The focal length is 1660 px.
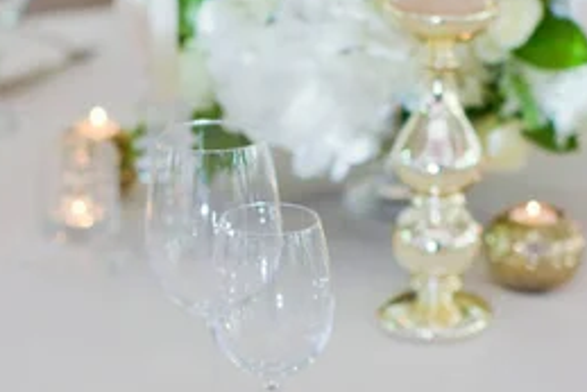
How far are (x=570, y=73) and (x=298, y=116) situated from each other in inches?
11.0

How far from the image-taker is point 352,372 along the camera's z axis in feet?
4.90

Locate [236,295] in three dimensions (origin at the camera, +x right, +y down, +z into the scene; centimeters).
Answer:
(-4, 7, 117)

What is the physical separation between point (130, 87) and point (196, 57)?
0.61 metres

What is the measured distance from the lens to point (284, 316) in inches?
46.0

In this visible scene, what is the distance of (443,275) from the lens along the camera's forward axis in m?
1.59

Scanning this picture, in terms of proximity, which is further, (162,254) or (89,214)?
(89,214)

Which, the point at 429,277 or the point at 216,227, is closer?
the point at 216,227

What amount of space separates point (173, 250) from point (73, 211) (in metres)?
0.49

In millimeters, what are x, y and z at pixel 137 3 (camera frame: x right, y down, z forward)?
(-179, -220, 1908)

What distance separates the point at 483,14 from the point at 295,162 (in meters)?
0.27

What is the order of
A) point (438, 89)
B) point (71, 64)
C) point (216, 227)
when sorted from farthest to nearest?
point (71, 64) > point (438, 89) > point (216, 227)

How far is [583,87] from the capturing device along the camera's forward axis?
168 centimetres

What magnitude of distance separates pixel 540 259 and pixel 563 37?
0.22 meters

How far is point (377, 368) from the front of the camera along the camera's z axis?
1.50 m

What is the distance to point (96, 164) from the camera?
70.3 inches

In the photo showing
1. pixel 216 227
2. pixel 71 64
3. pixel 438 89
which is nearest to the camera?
pixel 216 227

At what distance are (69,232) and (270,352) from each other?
670mm

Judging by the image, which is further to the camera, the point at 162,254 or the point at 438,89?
the point at 438,89

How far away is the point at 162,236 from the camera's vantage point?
1.34m

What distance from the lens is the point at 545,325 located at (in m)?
1.60

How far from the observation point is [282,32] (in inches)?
65.2

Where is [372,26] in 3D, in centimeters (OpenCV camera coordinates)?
(8, -17, 164)
